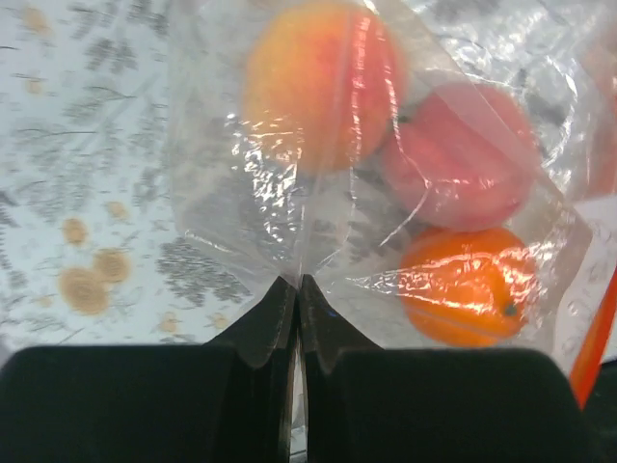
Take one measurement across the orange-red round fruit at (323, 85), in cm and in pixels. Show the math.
True size ~ 9.3 cm
Edges: (251, 54), (393, 115)
Apparent size = sqrt((393 - 251)**2 + (115 - 54)**2) = 155 px
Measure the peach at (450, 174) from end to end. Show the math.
True size ~ 8.4 cm
Edges: (414, 211), (518, 107)
Apparent size = sqrt((518 - 414)**2 + (211 - 107)**2) = 147 px
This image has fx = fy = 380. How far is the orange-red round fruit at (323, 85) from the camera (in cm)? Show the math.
Depth = focal length * true size / apparent size = 380 * 9.3 / 155 = 22.8 cm
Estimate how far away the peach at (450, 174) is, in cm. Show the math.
Depth = focal length * true size / apparent size = 380 * 8.4 / 147 = 21.7 cm
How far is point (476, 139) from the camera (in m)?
0.222
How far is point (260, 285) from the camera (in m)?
0.286
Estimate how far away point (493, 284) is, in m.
0.222
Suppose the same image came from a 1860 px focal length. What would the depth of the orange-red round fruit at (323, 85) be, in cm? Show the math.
Depth = focal length * true size / apparent size = 1860 * 9.3 / 155 = 111.6 cm
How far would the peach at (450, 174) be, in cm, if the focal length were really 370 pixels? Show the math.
Depth = focal length * true size / apparent size = 370 * 8.4 / 147 = 21.1 cm
